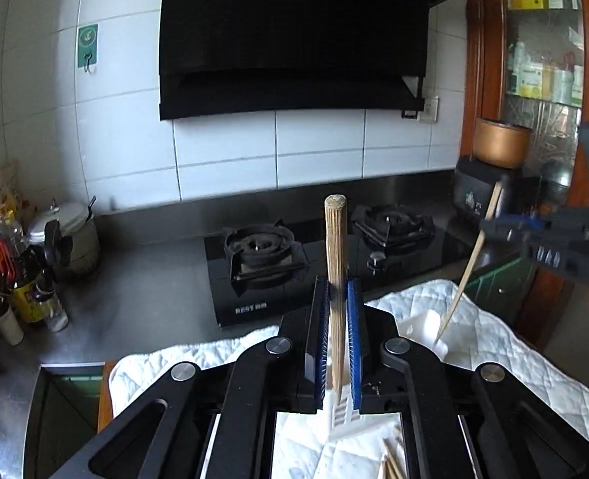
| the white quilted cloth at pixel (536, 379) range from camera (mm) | 372 |
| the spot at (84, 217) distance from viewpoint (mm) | 725 |
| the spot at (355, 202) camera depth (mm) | 1130 |
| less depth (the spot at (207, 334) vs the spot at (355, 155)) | spot at (207, 334) |
